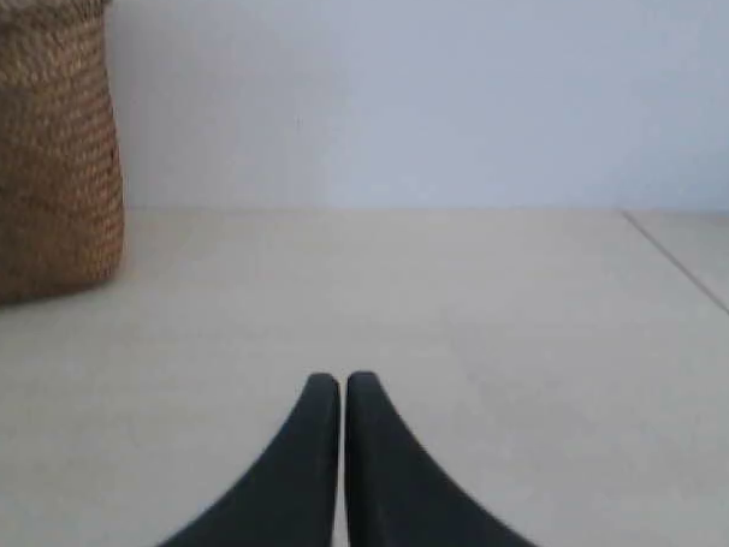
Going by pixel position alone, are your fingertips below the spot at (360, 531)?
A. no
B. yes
A
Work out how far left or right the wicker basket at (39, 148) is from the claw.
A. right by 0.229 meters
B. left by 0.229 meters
B
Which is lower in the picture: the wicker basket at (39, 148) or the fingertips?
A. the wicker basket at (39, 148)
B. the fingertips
B
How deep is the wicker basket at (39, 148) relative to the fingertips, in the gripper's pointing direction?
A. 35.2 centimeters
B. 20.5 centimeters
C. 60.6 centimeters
A
